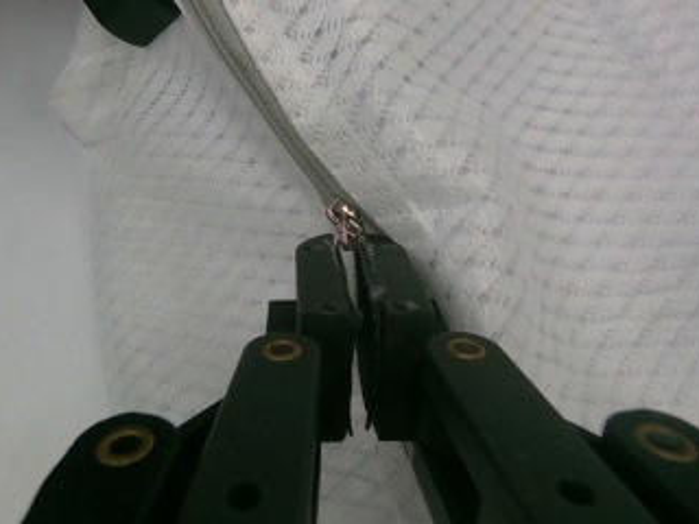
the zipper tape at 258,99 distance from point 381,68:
1.1 inches
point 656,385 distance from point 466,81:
3.4 inches
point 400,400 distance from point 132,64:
5.5 inches
